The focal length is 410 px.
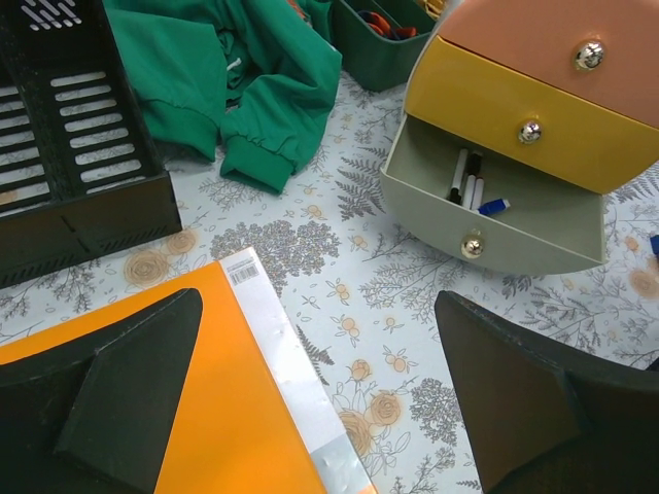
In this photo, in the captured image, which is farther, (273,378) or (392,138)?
(392,138)

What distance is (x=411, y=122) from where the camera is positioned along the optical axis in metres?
0.415

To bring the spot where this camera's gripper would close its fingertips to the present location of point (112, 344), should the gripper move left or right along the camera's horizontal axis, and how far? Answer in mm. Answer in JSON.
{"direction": "left", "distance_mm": 46}

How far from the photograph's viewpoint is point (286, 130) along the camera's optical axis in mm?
447

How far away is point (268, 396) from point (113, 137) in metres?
0.320

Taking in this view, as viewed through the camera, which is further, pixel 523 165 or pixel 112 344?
pixel 523 165

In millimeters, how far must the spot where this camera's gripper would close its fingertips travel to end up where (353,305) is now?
253

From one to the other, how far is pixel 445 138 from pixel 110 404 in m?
0.453

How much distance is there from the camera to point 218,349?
1.124ft

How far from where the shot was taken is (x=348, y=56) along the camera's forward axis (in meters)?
0.528

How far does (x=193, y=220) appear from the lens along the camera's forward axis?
409mm

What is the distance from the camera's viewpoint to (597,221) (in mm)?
382

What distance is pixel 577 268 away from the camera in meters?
0.364

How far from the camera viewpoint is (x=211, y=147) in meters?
0.428

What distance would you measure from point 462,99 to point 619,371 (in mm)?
336

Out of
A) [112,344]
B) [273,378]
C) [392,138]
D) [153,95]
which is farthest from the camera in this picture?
[392,138]

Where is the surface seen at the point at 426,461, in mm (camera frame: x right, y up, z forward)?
(90, -180, 343)

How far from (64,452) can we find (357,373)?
0.315 metres

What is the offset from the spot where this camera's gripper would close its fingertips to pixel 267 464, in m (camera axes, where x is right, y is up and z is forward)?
(-0.040, -0.146, 0.159)

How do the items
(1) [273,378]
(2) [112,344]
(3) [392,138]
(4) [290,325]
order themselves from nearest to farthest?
(2) [112,344] < (1) [273,378] < (4) [290,325] < (3) [392,138]

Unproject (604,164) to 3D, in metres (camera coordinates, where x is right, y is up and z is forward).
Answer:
(0.259, 0.079, 0.364)

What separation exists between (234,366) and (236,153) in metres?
0.218

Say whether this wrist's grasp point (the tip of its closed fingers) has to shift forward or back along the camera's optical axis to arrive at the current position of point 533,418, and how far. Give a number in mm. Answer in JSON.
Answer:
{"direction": "back", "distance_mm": 67}

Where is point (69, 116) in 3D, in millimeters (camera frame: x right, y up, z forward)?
(-274, 146, 435)

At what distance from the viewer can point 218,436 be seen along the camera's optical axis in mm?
312

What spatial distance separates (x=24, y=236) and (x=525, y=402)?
0.352 metres
